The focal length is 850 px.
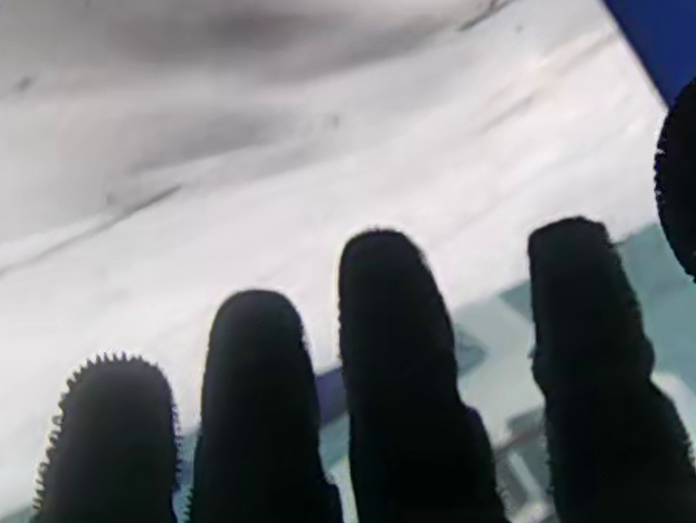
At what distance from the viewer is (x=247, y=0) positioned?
0.111 m

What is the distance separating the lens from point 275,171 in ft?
0.558

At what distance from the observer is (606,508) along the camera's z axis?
114mm

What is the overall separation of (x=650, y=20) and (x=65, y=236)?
0.343 feet

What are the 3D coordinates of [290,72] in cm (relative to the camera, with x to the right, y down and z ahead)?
(-0.8, -2.9, 13.4)

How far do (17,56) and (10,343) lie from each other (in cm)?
10.8

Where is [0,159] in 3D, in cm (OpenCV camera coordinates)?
(-4.5, -1.4, 12.4)

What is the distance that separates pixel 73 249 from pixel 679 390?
0.759 m

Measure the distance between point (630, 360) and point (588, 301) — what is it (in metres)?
0.011

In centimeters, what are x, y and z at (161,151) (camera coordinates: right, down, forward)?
(-2.8, -1.8, 14.2)

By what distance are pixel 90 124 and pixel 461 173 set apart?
11.7 centimetres

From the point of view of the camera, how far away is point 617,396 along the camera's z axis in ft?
0.396

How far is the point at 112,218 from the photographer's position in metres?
0.159

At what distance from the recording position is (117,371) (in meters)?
0.141

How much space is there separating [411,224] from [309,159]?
0.272 feet

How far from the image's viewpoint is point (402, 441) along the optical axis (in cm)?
12.6

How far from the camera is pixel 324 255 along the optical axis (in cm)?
24.1

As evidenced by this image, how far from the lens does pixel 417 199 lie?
0.230 m
